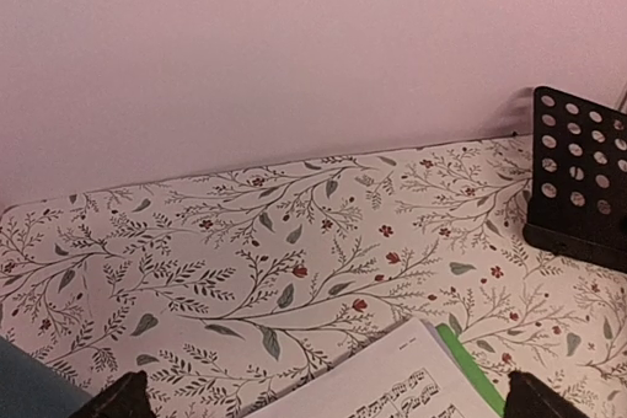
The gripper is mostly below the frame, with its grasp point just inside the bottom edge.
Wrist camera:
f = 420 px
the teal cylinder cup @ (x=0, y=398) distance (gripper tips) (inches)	6
